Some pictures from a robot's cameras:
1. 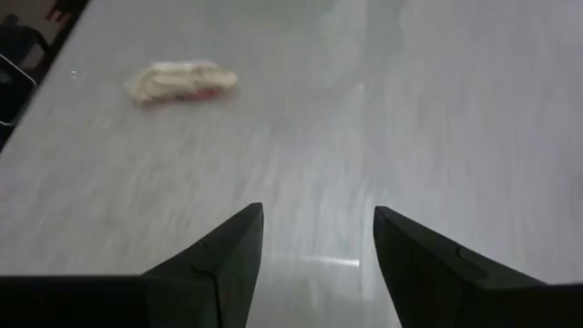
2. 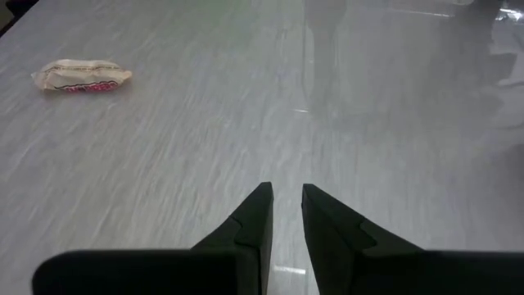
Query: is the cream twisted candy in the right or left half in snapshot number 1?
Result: Left
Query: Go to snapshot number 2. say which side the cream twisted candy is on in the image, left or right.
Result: Left
